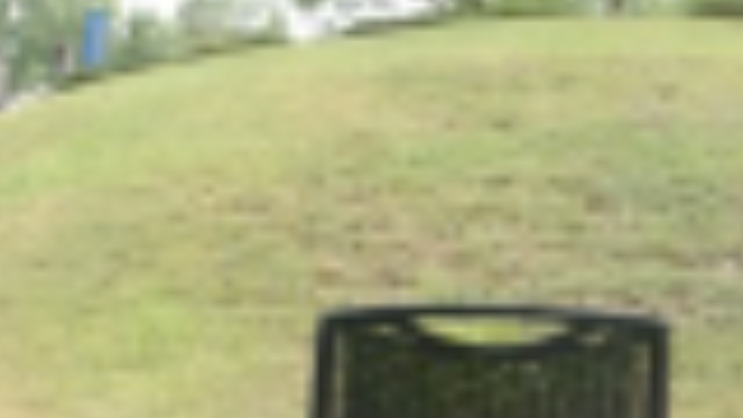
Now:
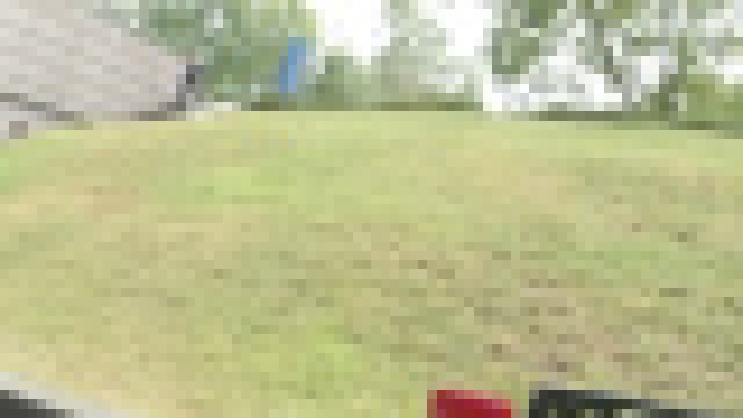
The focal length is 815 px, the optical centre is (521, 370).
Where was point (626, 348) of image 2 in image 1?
[457, 247]
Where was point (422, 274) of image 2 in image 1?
[239, 215]
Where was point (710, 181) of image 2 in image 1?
[519, 63]
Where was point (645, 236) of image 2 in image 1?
[461, 132]
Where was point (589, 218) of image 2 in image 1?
[400, 124]
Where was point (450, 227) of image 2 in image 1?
[260, 162]
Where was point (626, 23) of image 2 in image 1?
out of view
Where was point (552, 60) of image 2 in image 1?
out of view
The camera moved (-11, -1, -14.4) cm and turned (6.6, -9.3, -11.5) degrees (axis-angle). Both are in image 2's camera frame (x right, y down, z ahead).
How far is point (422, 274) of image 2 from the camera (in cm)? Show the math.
In image 1: (239, 215)
Lens distortion: too large to triangulate
Depth ~ 428.0 cm
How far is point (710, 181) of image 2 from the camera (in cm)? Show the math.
In image 1: (519, 63)
Lens distortion: too large to triangulate
Depth ~ 465.8 cm
